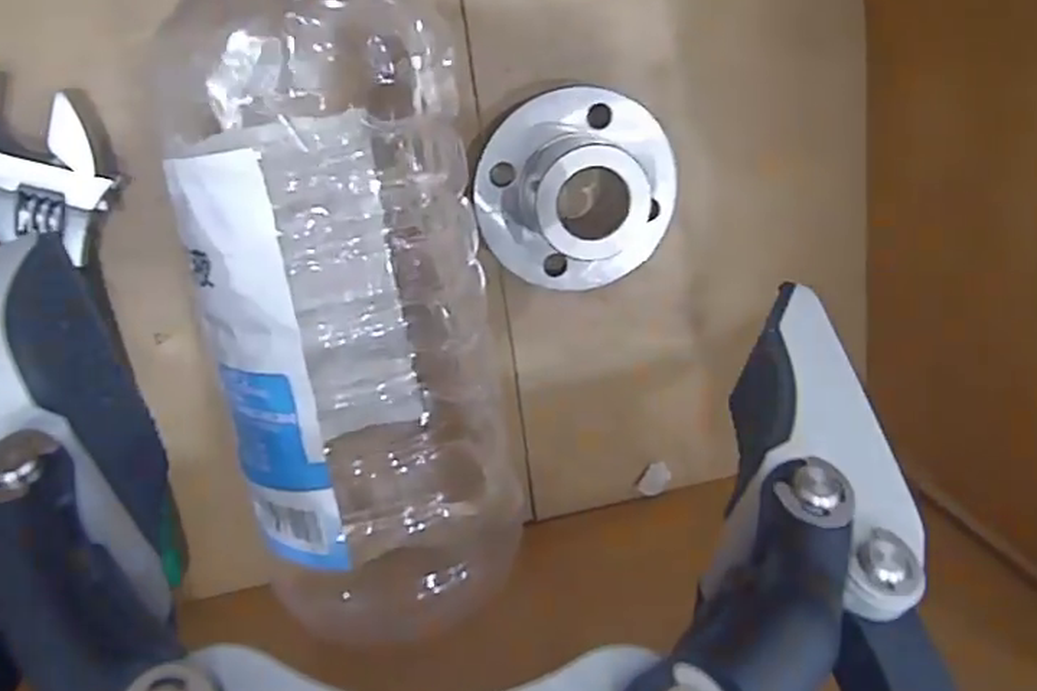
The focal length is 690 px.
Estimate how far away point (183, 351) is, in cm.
18.9
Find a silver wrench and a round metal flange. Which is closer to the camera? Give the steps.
Silver wrench: pixel (18, 188), depth ≈ 16.9 cm
Round metal flange: pixel (576, 178), depth ≈ 18.9 cm
Depths: 16.9 < 18.9
Closer to the camera: silver wrench
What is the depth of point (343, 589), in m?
0.155
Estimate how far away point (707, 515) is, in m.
0.209
